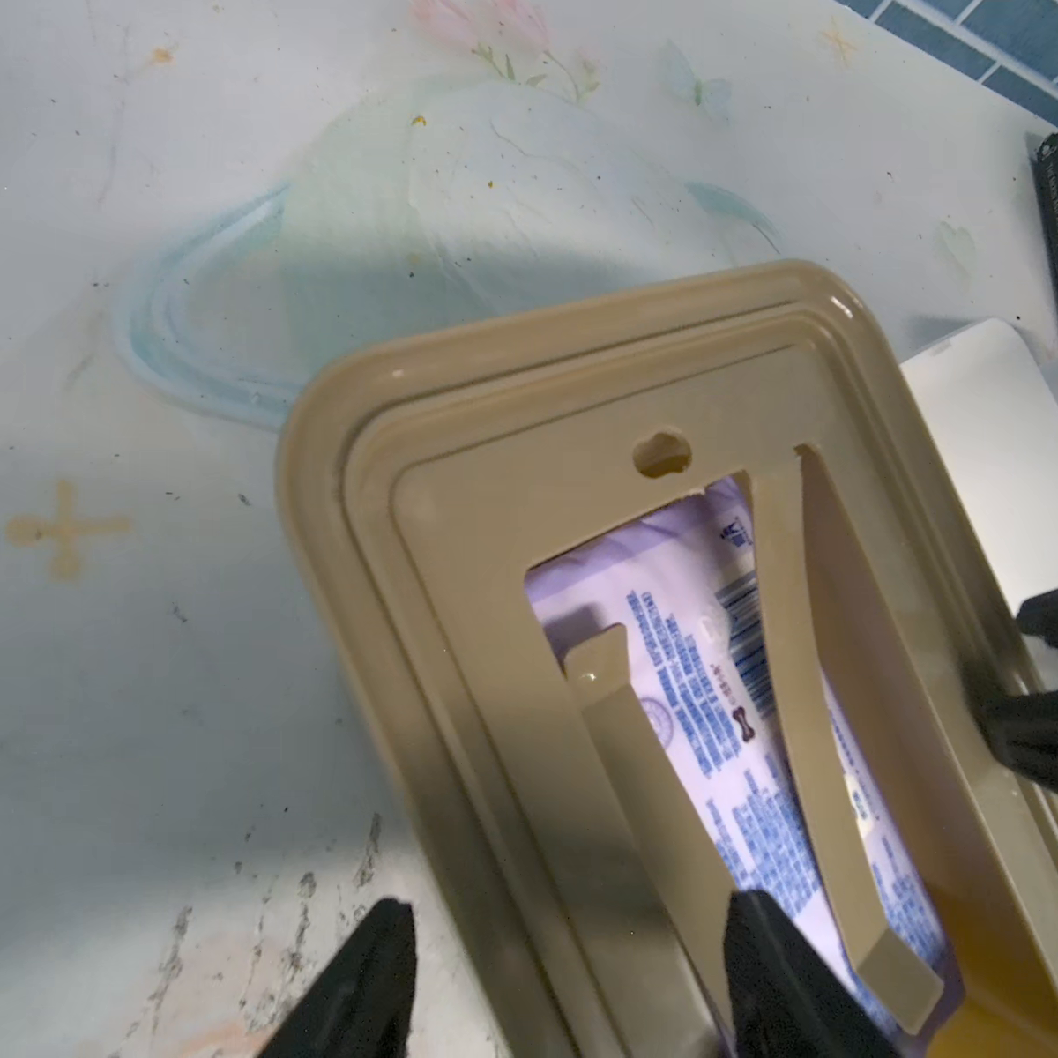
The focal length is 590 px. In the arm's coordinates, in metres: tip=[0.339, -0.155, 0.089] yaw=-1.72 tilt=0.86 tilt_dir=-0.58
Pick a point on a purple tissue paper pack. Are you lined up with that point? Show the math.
Purple tissue paper pack: at (669, 659)
Where the gripper would land if lowered straight down: (564, 899)
Offset right in the image: about 0.028 m
Offset up in the image: about 0.039 m
Image right, in the arm's axes = (cos(yaw), sin(yaw)) = (cos(-1.72), sin(-1.72)) = (-0.149, -0.989)
Image up, in the arm's axes = (-sin(yaw), cos(yaw)) = (0.989, -0.149)
Move = offset right * image right + offset up * image up = 0.028 * (-0.149, -0.989) + 0.039 * (0.989, -0.149) = (0.034, -0.034) m
Target = tip + move = (0.339, -0.155) + (0.034, -0.034) = (0.373, -0.189) m
Length of the move = sqrt(0.034^2 + (-0.034)^2) = 0.048 m
Lined up (within 0.02 m)? 0.048 >= 0.02, so no
